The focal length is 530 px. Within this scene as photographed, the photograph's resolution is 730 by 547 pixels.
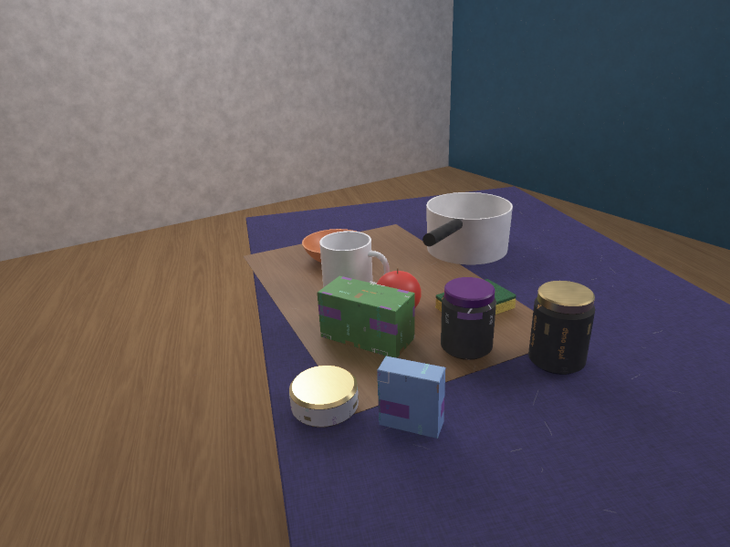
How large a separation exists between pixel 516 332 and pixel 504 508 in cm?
33.2

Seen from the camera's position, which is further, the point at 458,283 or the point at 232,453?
the point at 232,453

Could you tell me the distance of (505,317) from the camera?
2.780 feet

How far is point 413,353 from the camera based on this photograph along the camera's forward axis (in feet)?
2.519

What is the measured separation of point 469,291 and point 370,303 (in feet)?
0.456

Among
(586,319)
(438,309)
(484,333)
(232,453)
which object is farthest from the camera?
(232,453)

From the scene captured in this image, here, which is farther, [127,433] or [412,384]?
[127,433]

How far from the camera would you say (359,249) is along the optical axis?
871 millimetres

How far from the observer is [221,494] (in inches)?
53.19

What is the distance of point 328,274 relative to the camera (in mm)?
898

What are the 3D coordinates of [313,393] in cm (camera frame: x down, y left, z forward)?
(14.5, 6.2, 63.9)

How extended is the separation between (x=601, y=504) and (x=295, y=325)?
500mm

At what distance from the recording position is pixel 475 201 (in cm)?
114.0

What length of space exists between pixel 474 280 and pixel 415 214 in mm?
578

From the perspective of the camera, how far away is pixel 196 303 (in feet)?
7.509

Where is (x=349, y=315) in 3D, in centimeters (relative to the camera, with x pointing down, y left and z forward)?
(6.2, 2.2, 76.7)

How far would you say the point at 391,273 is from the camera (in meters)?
0.854
